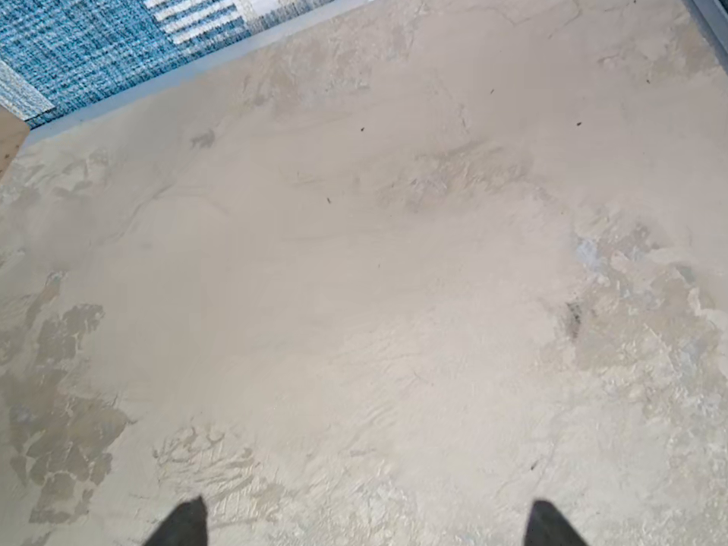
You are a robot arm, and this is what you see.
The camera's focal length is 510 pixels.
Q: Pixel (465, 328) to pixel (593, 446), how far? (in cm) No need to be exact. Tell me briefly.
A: Somewhere around 9 centimetres.
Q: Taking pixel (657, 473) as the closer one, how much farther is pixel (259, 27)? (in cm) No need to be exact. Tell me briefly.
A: Just about 20 centimetres.
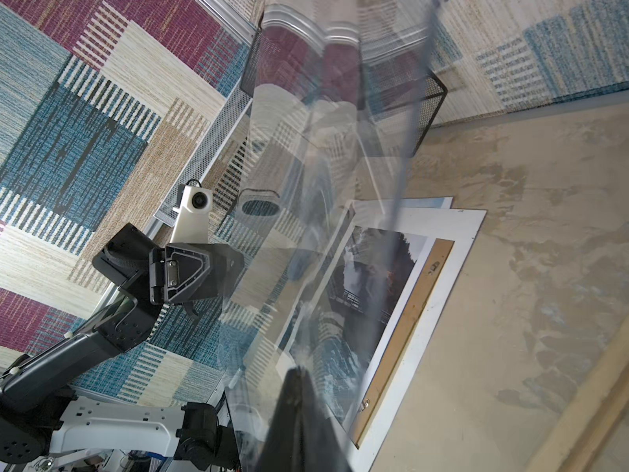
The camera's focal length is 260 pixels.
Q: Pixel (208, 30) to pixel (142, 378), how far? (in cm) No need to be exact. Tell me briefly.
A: Somewhere around 93 centimetres.
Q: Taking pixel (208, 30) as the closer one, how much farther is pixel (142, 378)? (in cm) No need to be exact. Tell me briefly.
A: Just about 11 centimetres.
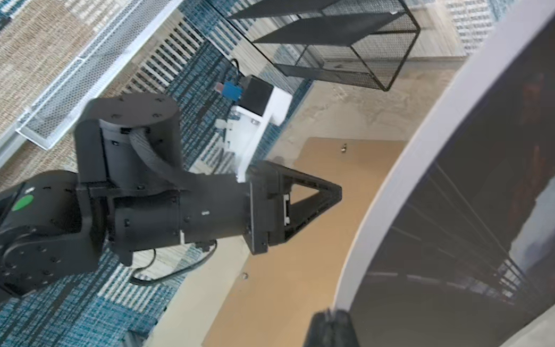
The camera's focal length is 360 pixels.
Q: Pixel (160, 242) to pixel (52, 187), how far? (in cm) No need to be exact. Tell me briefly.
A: Somewhere around 10 centimetres.
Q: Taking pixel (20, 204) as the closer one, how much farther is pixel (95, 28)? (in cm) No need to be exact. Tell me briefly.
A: Just about 40 centimetres.
